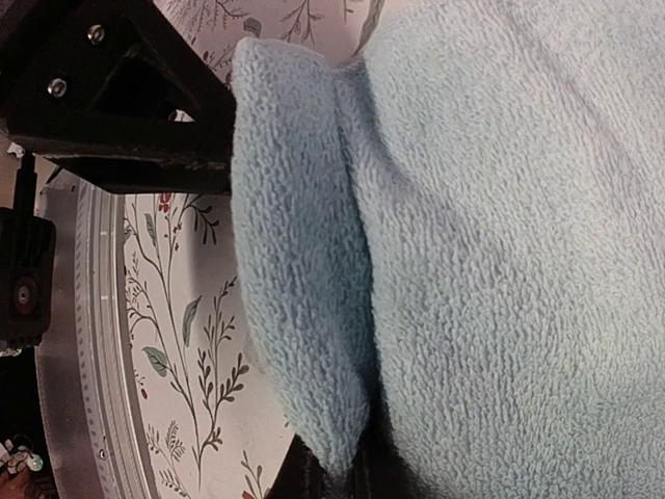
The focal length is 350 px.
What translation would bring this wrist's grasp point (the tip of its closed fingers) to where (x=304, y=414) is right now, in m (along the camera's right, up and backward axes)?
(-0.008, 0.014, 0.018)

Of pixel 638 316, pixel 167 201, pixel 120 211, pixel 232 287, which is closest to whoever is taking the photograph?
pixel 638 316

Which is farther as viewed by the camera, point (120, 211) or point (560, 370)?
point (120, 211)

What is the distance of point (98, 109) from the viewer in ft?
0.311

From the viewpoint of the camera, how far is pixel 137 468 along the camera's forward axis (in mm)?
191

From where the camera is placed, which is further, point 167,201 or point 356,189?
point 167,201

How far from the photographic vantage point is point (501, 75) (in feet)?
0.264

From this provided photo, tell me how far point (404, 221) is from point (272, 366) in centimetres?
4.8

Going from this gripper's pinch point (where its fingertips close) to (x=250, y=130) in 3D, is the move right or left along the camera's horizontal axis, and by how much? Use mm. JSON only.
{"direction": "left", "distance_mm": 23}

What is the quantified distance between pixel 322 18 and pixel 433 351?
0.144 meters

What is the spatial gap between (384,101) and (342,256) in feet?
0.162

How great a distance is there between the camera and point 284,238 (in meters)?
0.082

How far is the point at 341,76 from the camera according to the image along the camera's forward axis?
107mm

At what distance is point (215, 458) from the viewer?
0.463 ft

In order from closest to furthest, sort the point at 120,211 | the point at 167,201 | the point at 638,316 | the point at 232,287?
the point at 638,316
the point at 232,287
the point at 167,201
the point at 120,211

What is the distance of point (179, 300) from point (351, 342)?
11.9 cm

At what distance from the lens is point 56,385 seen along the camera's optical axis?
0.351m

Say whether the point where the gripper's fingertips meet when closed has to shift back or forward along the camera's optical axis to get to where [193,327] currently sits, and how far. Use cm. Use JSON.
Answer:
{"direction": "forward", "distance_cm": 6.6}

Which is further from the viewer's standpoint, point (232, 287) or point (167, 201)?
point (167, 201)

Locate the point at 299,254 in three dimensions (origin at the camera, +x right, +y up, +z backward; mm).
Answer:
(-8, -2, -83)

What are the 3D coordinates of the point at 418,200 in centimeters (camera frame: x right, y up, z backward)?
(2.2, 1.2, -8.9)

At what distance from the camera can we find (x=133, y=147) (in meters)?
0.087

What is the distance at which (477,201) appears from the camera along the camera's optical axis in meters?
0.084

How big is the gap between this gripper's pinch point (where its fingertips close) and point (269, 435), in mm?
46

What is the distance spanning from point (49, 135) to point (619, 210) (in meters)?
0.152

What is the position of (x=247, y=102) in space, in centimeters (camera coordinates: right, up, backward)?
(-2.3, 3.9, -8.7)

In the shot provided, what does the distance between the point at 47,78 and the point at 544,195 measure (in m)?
0.143
